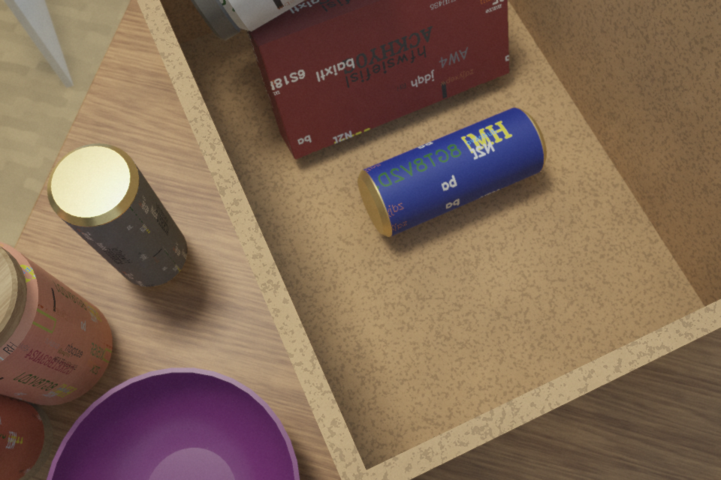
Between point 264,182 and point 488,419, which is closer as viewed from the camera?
point 488,419

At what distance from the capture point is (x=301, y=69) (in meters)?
0.49

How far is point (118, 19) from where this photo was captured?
4.832 feet

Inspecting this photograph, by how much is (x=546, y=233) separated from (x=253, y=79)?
0.27m

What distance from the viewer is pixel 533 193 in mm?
547

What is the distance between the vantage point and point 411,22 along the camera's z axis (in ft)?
1.64

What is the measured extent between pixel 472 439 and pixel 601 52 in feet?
1.13

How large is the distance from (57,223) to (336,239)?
8.48 inches

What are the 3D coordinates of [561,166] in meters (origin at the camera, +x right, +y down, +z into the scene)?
(0.159, -0.058, 0.555)

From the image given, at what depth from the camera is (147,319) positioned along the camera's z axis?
20.27 inches

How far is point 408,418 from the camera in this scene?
19.24 inches

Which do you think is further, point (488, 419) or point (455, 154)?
point (455, 154)

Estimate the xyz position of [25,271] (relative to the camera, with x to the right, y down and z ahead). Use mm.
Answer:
(-185, 18, 387)

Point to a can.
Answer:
[117,214]

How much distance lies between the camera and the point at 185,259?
0.52 metres

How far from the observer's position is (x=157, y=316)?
0.52m

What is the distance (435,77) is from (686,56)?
0.594ft

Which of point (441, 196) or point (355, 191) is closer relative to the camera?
point (441, 196)
